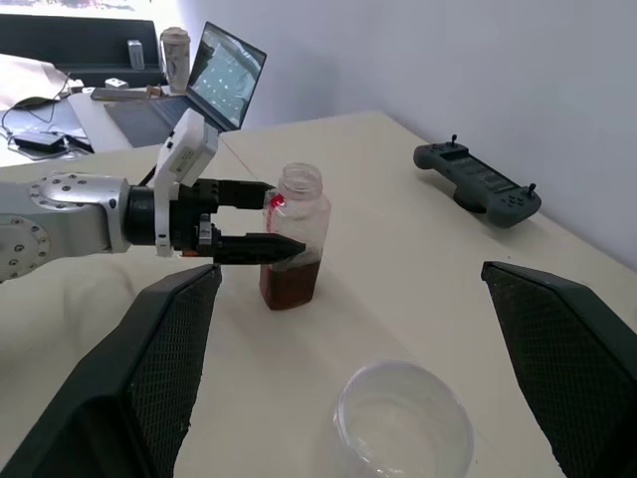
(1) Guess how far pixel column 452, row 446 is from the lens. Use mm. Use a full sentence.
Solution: The depth of pixel column 452, row 446 is 326 millimeters.
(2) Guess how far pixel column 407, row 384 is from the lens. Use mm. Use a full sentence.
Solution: The depth of pixel column 407, row 384 is 366 millimeters.
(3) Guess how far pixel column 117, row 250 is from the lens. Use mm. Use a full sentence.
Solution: The depth of pixel column 117, row 250 is 306 millimeters.
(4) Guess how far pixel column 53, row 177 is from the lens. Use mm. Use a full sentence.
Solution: The depth of pixel column 53, row 177 is 292 millimeters.
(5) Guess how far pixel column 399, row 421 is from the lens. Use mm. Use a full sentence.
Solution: The depth of pixel column 399, row 421 is 338 millimeters.
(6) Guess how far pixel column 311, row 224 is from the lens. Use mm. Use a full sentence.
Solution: The depth of pixel column 311, row 224 is 347 millimeters.
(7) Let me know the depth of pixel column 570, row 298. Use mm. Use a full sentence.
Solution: Pixel column 570, row 298 lies at roughly 73 millimeters from the camera.
